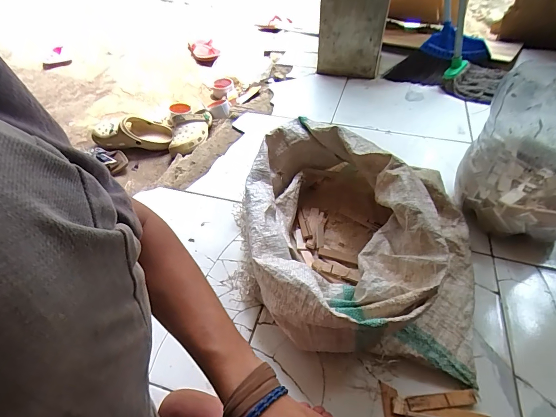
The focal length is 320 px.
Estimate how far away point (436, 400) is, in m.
0.459
